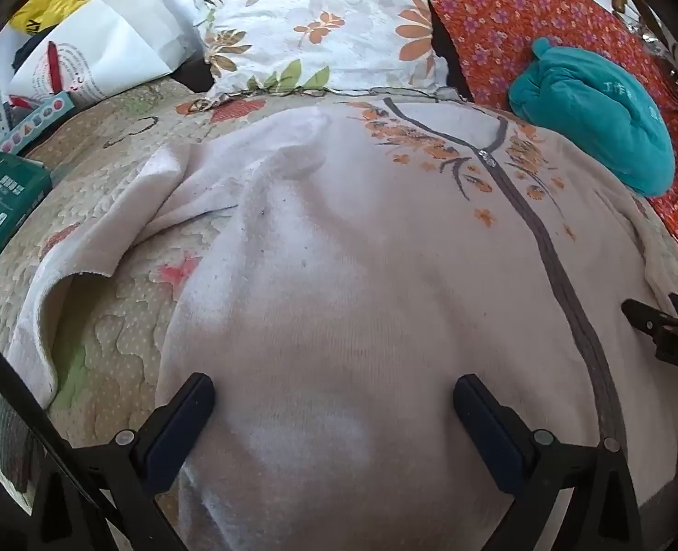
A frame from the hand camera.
Prompt: how far away is the patchwork quilt near (121, 326) from the camera in this shot
(in m)
Response: 0.117 m.

Prompt: Need depth of the pale pink zip-front cardigan near (385, 270) from the camera. (in m)
Response: 0.145 m.

Prompt: Work out how far the spot at pixel (259, 144) is from the patchwork quilt near (121, 326). (in m)
Response: 0.224 m.

Prompt: Tell me if the spot at pixel (198, 76) is farther away than the spot at pixel (368, 356).
Response: Yep.

Prompt: Report the depth value at the spot at pixel (383, 308). (in m)
Response: 0.128 m.

Prompt: For this image, determine the depth of the spot at pixel (173, 225). (in m)
Response: 0.179 m.

Prompt: please estimate depth for the spot at pixel (288, 422)
(in m)
Response: 0.092 m.

Prompt: Can you tell how far the spot at pixel (426, 176) is from the camera (m)?
Response: 0.210 m.

